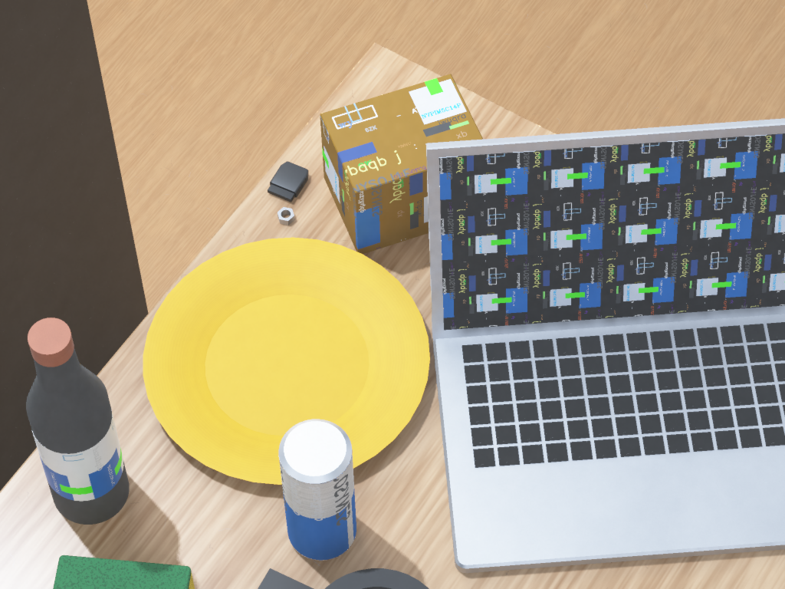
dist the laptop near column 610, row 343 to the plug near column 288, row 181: 31 cm
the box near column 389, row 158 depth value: 181 cm
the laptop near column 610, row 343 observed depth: 181 cm
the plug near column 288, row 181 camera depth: 191 cm
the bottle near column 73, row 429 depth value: 162 cm
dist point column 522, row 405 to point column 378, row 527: 15 cm
